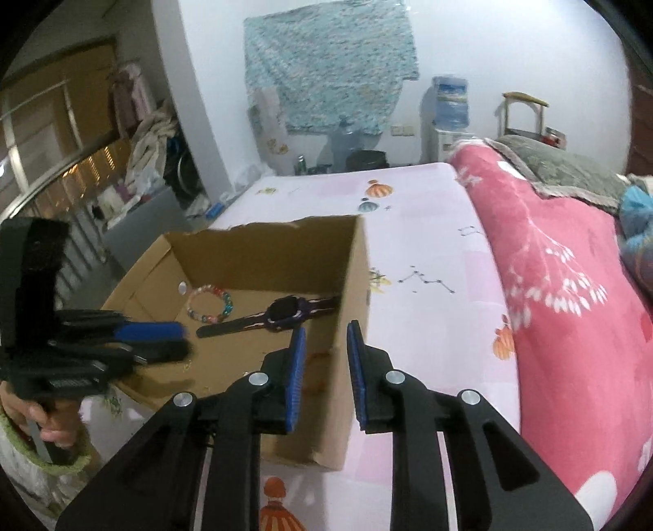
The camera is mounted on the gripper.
distance camera pixel [267, 159]
No need to be exact. Don't use digits. -> six feet
At what distance from the camera does pixel [336, 141] appear? No need to be exact. Don't use digits. -> six feet
Range to pixel [481, 106]? No need to be exact. Don't use digits. -> four feet
Is the distance from the camera to pixel [428, 92] greater than the distance to pixel [194, 281]? -> yes
From where this photo was taken, how far away is pixel [292, 117]? No need to be exact. Don't use digits. -> six feet
